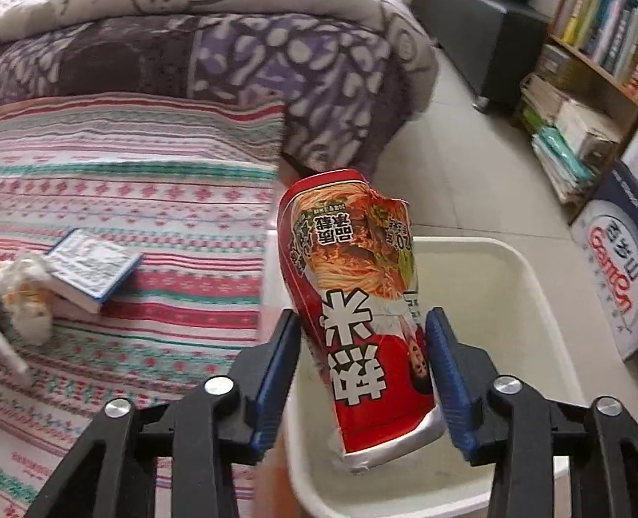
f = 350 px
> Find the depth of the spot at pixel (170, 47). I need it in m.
0.404 meters
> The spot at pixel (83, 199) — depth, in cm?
29.3 centimeters
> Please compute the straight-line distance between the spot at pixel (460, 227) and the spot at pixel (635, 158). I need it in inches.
16.7 inches
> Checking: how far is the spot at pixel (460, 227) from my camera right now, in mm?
688 millimeters
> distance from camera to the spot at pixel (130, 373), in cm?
20.5 centimeters
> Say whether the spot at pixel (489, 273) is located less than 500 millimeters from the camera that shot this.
yep
